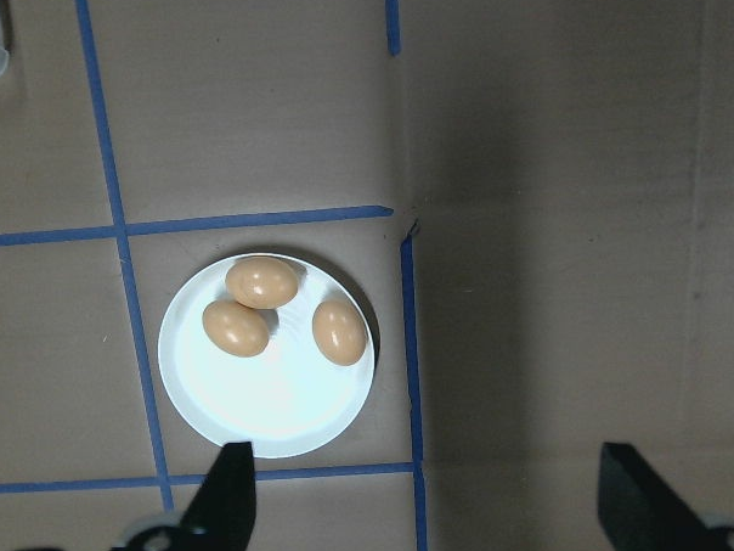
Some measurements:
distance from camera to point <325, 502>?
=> About 20.7 inches.
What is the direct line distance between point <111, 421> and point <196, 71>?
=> About 12.5 inches.
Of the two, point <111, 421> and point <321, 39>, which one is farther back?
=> Point <111, 421>.
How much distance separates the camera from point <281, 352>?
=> About 19.3 inches.
